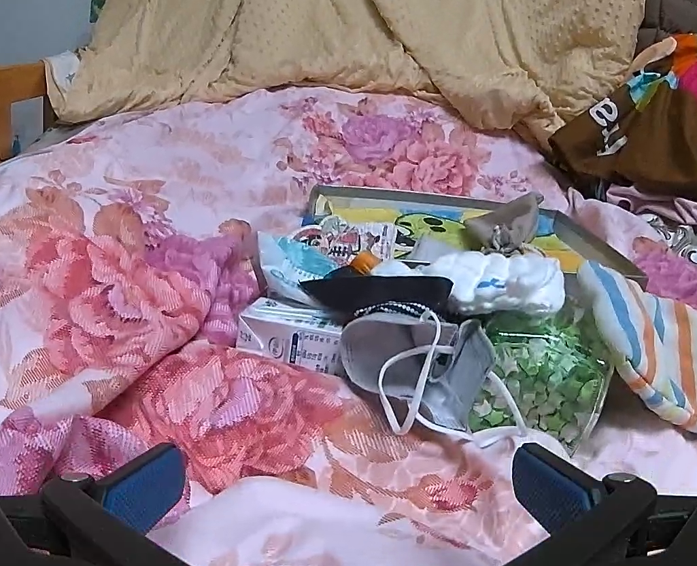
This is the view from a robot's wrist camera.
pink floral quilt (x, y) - <85, 279>
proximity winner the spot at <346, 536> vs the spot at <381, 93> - the spot at <346, 536>
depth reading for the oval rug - oval rug not found
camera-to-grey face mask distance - 26.3 centimetres
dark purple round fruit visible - no
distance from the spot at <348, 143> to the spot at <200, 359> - 56.2 centimetres
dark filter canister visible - no
